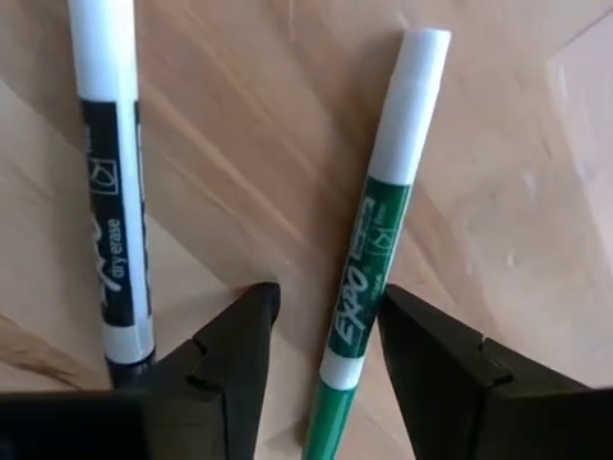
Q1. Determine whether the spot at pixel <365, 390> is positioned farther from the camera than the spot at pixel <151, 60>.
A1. Yes.

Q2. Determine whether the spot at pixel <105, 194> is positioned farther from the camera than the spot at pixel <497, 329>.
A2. No.

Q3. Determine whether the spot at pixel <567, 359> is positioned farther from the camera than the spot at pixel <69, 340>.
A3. Yes.

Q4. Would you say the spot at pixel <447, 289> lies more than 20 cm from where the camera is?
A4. No.

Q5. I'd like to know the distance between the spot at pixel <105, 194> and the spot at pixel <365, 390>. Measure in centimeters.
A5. 8.8 cm.

